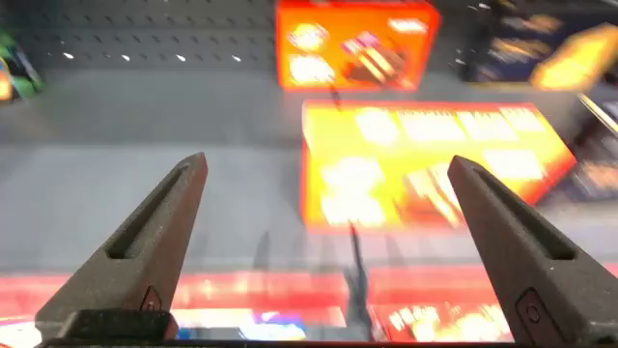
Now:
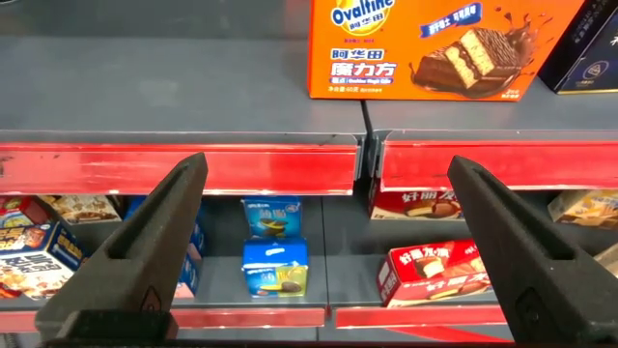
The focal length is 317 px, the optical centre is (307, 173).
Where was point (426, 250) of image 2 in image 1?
[415, 312]
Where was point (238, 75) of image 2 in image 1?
[238, 194]
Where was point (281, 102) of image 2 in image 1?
[278, 227]
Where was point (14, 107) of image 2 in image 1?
[33, 238]
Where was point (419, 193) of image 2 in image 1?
hidden
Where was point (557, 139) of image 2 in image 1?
hidden
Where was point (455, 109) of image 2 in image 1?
[435, 234]
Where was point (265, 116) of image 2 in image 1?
[263, 245]
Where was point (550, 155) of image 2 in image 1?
hidden
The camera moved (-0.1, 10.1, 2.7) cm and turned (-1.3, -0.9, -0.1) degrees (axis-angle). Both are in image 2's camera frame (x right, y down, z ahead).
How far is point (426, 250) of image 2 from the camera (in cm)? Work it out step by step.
In image 1: (415, 312)
Lens distortion: small
Without the rotation = (415, 312) rotated by (1.3, 0.9, 0.1) degrees = (419, 304)
Parallax in y = 304 − 250 = 54 px
Pixels from centre = 304 − 173 = 131 px
Depth = (focal length × move down − pixels from centre × move ahead) / parallax = (317 × 10.1 − 131 × 2.7) / 54 = (3201.7 − 353.7) / 54 = 2848 / 54 = 52.7 cm
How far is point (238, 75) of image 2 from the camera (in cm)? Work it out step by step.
In image 1: (238, 194)
Lens distortion: small
Without the rotation = (238, 194) rotated by (1.3, 0.9, 0.1) degrees = (243, 187)
Parallax in y = 187 − 75 = 112 px
Pixels from centre = 187 − 173 = 14 px
Depth = (focal length × move down − pixels from centre × move ahead) / parallax = (317 × 10.1 − 14 × 2.7) / 112 = (3201.7 − 37.8) / 112 = 3163.9 / 112 = 28.2 cm
